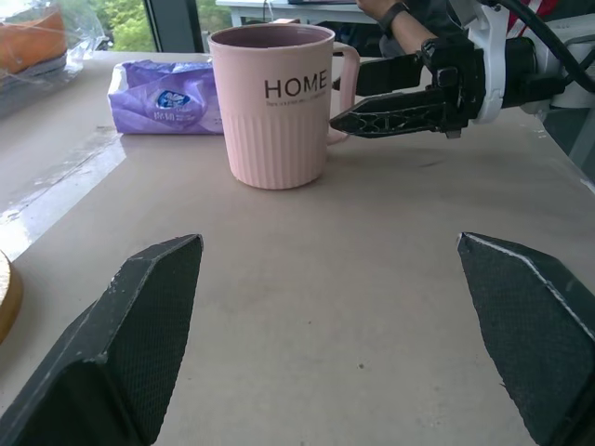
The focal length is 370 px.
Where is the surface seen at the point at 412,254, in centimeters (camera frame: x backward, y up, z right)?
(-22.0, -1.8, 6.9)

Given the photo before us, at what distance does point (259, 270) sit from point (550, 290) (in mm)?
163

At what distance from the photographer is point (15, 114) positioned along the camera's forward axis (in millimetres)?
418

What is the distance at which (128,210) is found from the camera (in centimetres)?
26.4

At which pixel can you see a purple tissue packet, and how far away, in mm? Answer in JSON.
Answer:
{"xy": [165, 98], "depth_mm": 332}

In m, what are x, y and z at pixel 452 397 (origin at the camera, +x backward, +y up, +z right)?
(-0.153, -0.073, 0.065)

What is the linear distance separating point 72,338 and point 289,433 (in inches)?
4.42

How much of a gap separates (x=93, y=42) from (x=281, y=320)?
605 mm

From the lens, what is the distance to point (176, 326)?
8.0 cm

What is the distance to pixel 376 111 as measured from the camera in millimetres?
252

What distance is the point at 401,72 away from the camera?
11.81 inches

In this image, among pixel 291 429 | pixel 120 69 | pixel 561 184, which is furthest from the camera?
pixel 120 69

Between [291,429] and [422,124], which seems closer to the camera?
[291,429]

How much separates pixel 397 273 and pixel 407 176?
4.06 inches

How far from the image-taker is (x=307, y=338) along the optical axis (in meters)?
0.18

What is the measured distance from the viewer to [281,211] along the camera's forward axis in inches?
10.10

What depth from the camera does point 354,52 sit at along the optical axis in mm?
270

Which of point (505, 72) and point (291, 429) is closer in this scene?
point (291, 429)
